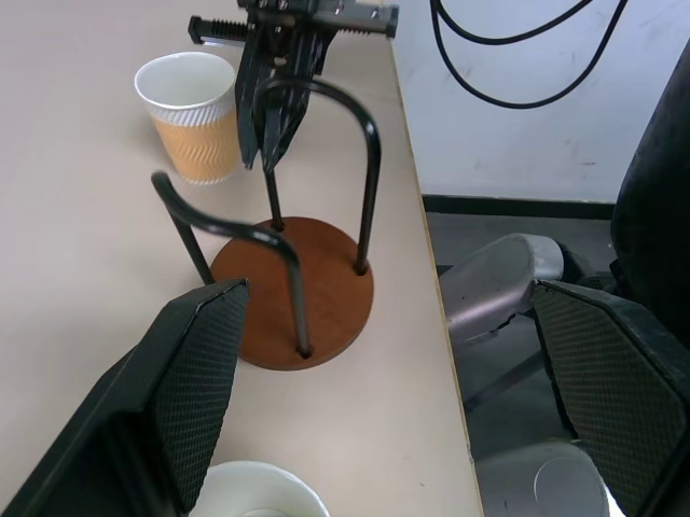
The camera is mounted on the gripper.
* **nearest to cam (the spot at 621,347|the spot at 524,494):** the spot at 621,347
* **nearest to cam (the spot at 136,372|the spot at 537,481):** the spot at 136,372
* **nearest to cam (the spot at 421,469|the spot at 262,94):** the spot at 262,94
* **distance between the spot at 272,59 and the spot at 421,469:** 10.1in
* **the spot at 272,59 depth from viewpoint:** 9.3in
